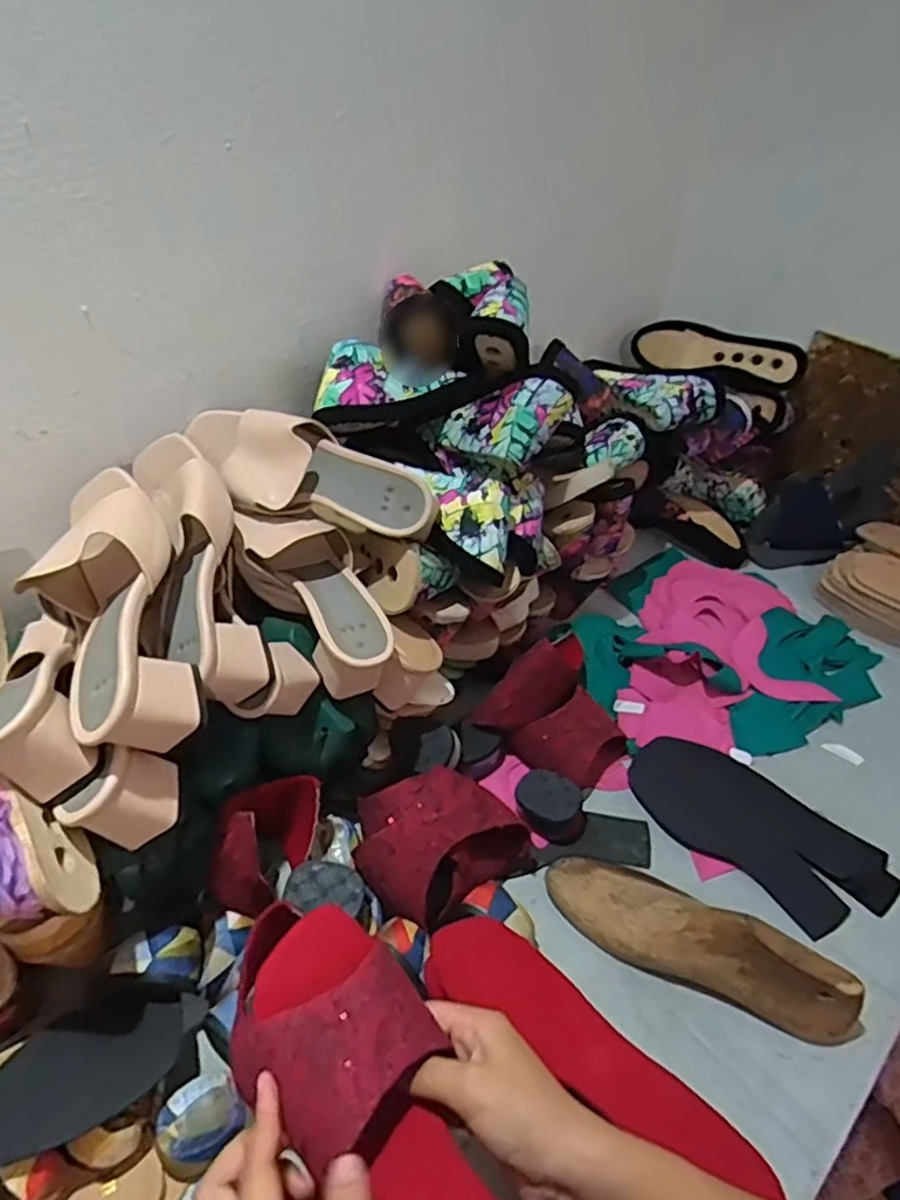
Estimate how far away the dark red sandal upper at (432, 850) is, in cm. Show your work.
Edge pixels: (368, 885), (496, 797)
Actual size ≈ 13.3 cm
Size in the image = √((496 - 368)² + (885 - 797)²) = 155 px
Focal length ≈ 700 px
Distance = focal length · actual size / size in the image = 700 · 13.3 / 155 = 60.1 cm
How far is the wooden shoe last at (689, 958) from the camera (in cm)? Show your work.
Edge pixels: (545, 878), (861, 1014)
Actual size ≈ 27.4 cm
Size in the image = √((861 - 545)² + (1014 - 878)²) = 344 px
Distance = focal length · actual size / size in the image = 700 · 27.4 / 344 = 55.8 cm
